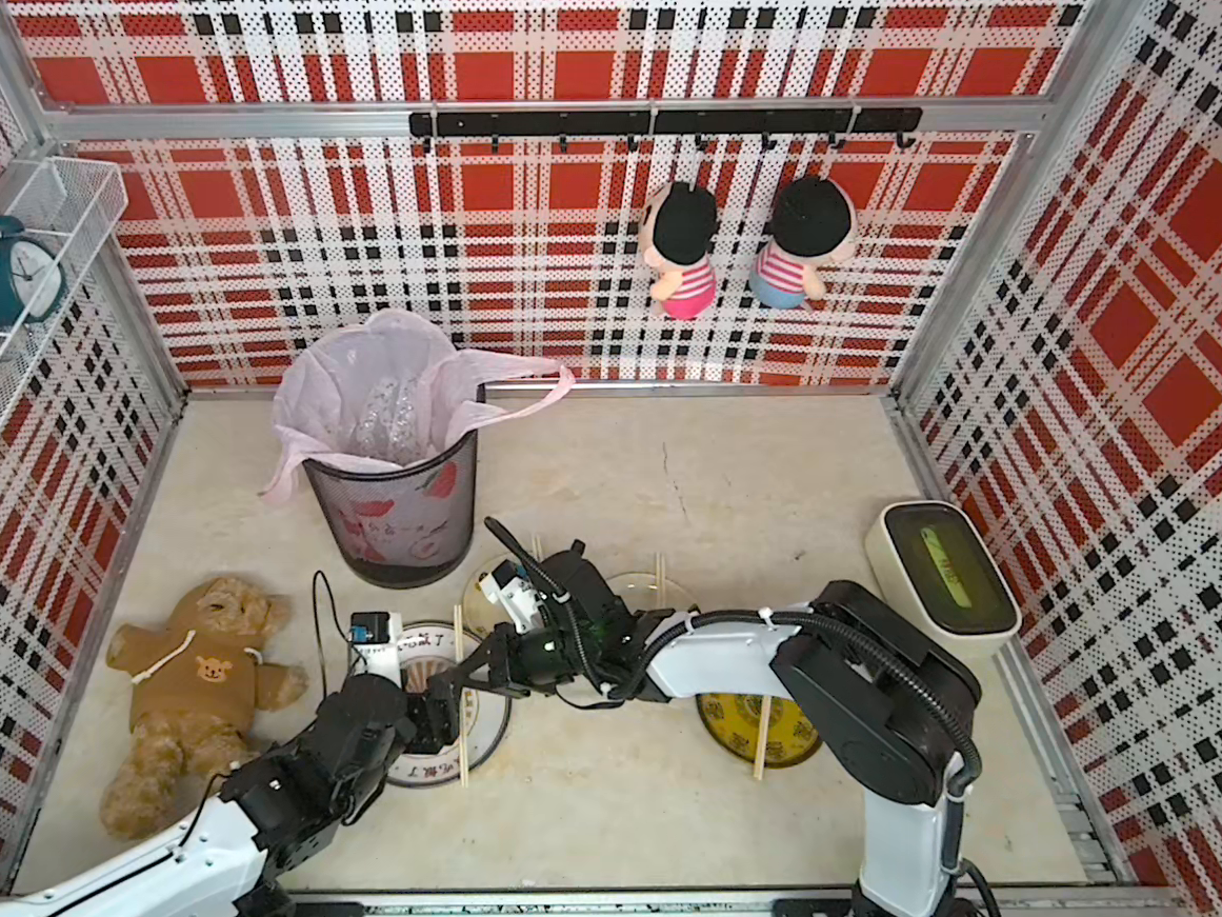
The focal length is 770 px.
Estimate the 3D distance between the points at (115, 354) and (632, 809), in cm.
93.5
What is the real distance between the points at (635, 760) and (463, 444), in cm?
40.7
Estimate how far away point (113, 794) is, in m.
0.733
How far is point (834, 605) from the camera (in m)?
0.548
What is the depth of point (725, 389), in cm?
129.0
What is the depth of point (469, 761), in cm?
83.6
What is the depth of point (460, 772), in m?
0.824
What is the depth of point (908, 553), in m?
0.965
